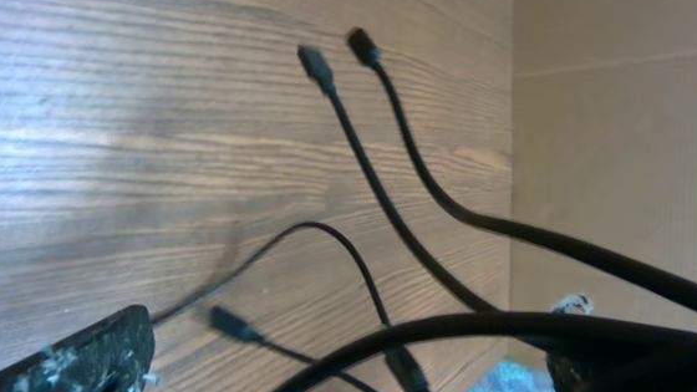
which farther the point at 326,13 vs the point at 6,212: point at 326,13
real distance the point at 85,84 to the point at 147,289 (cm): 14.8
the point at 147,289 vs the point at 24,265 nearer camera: point at 24,265
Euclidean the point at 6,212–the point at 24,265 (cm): 3.4
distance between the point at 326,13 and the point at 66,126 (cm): 26.9
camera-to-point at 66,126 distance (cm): 25.7
